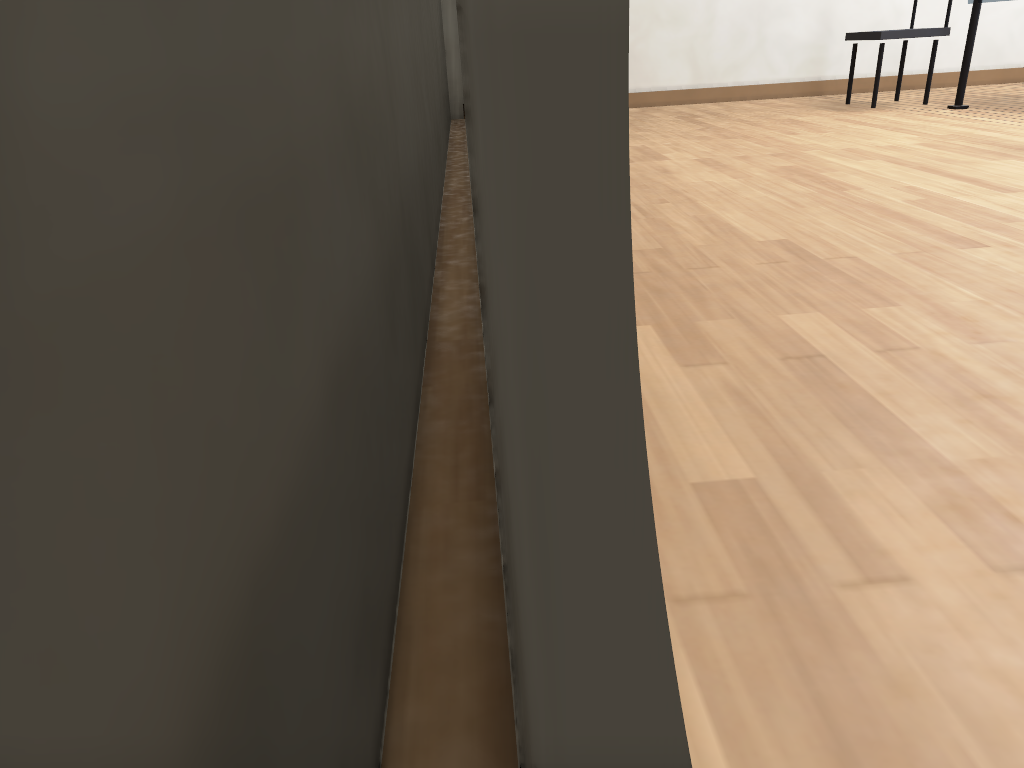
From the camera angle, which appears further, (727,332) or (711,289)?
(711,289)

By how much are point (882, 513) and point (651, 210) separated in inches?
71.10

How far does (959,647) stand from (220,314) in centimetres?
73.2

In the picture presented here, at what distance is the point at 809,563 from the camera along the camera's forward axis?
82.6cm

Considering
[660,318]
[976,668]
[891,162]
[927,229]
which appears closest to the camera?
[976,668]

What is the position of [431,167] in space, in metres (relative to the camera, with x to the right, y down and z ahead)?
(-0.253, -0.680, 2.301)

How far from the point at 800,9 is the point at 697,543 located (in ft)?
21.236

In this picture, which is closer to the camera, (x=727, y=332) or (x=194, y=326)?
(x=194, y=326)

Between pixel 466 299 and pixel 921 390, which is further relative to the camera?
pixel 466 299

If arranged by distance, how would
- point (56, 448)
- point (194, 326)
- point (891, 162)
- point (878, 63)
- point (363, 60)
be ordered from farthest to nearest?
1. point (878, 63)
2. point (891, 162)
3. point (363, 60)
4. point (194, 326)
5. point (56, 448)

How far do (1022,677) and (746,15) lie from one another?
253.92 inches

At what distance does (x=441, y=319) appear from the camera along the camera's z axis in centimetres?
164.0

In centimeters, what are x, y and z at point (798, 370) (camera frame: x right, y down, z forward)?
(50.5, -2.4, 129.1)

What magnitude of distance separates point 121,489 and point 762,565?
74.3cm

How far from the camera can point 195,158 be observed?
313 mm

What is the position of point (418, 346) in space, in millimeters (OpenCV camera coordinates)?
(-169, -68, 1328)

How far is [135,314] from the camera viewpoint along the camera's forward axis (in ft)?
0.811

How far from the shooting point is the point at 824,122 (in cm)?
454.9

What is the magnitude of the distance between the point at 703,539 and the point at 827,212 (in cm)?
184.0

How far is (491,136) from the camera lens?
0.120 m

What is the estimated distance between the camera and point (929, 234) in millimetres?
2054

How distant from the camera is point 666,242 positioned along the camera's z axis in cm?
213.7

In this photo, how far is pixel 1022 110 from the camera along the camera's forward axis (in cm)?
453.4
